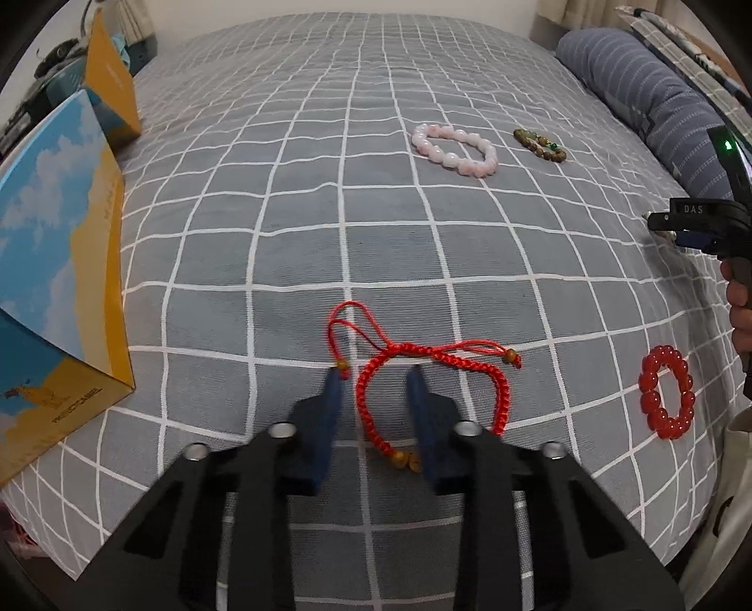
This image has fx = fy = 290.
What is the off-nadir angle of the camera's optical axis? 27°
